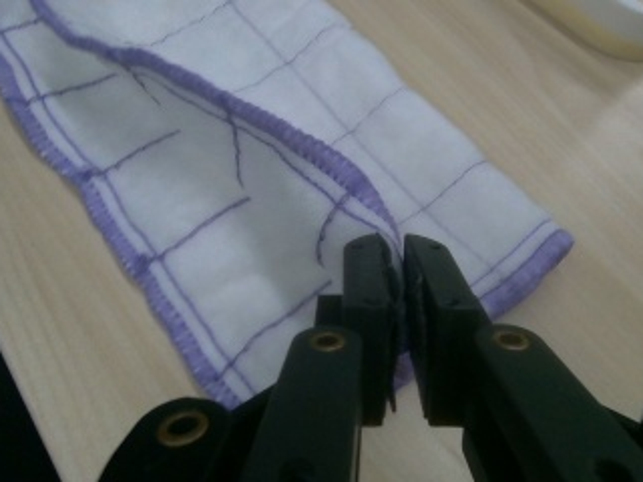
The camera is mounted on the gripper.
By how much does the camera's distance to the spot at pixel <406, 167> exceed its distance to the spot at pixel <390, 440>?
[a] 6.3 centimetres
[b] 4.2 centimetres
[b]
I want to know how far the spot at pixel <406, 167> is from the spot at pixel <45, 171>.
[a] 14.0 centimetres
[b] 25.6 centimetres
[a]
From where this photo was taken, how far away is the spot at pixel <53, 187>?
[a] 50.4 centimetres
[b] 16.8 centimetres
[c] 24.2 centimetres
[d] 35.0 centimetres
[b]
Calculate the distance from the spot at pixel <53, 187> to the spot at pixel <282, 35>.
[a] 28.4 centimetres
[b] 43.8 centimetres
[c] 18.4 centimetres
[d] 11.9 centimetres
[d]
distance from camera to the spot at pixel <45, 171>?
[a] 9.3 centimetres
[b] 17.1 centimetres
[b]
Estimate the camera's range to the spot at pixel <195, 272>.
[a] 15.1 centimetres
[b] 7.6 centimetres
[a]
